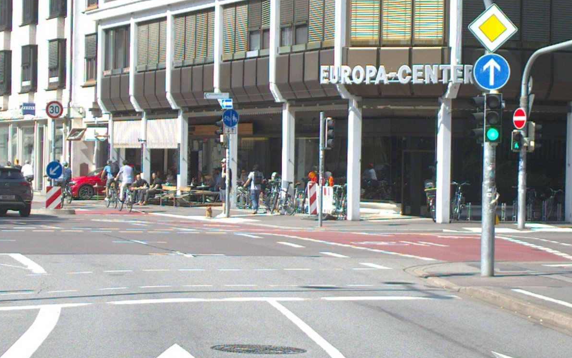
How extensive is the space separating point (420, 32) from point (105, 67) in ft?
85.8

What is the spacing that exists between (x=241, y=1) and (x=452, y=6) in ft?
36.2

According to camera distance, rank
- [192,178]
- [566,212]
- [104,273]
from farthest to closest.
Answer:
[192,178]
[566,212]
[104,273]

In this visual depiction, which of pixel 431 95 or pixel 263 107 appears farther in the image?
pixel 263 107

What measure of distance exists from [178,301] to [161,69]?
4559cm

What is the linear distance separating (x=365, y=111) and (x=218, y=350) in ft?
120

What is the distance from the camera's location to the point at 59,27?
78411 mm

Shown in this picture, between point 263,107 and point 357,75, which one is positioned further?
point 263,107

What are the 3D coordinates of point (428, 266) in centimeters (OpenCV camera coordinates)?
(264, 161, 3069)

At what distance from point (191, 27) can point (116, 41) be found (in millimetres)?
8082

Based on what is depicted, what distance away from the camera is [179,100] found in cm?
6389

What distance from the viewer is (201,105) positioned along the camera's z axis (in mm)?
63474

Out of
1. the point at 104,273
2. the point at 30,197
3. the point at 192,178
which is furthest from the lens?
the point at 192,178

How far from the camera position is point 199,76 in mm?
61785

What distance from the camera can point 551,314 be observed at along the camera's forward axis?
19859 mm

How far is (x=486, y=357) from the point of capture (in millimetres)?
15019

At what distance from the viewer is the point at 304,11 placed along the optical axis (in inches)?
2122

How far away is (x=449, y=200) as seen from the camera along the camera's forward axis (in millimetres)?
50005

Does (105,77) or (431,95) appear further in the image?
(105,77)

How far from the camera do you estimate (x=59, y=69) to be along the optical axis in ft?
257

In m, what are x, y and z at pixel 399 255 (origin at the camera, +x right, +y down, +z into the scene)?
(2.25, 1.52, 32.93)

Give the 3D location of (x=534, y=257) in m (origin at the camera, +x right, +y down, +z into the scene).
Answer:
(5.08, 1.60, 33.96)

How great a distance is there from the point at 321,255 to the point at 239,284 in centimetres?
745
